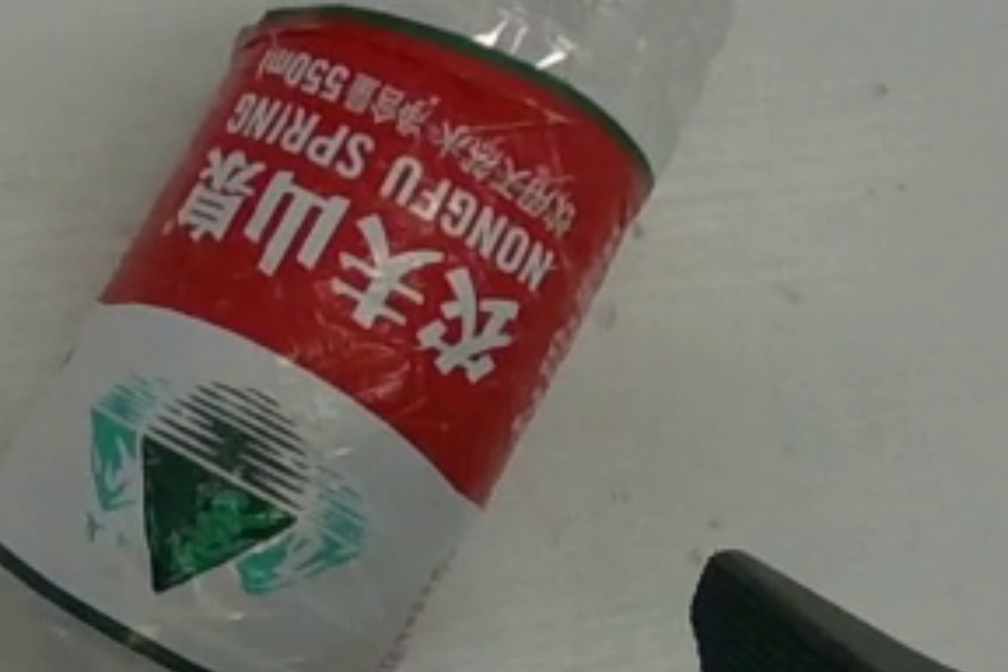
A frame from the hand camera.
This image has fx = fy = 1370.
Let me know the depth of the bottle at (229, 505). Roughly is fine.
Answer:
17 cm
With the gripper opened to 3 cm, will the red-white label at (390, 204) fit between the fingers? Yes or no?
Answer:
no
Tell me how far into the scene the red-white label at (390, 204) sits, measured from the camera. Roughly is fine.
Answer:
17 cm
